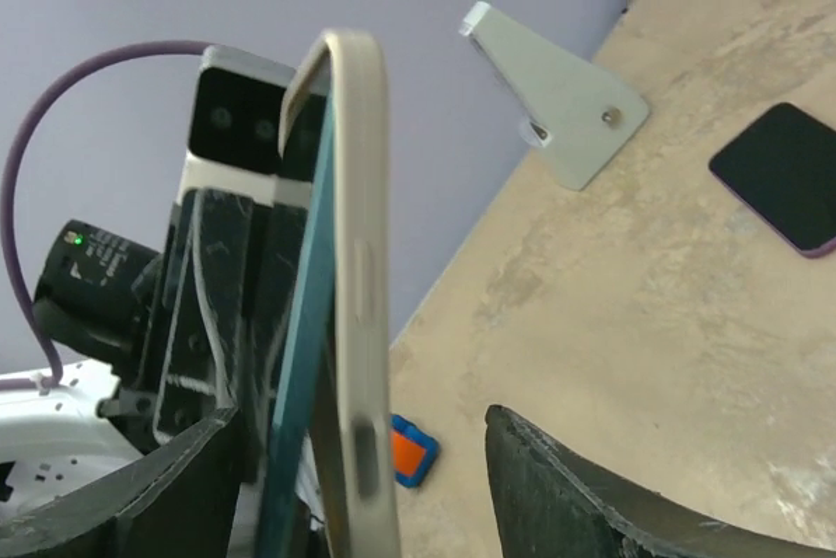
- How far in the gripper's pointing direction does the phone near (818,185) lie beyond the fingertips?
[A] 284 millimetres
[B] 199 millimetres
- A
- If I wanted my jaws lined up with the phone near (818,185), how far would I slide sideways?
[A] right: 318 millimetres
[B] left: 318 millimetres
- A
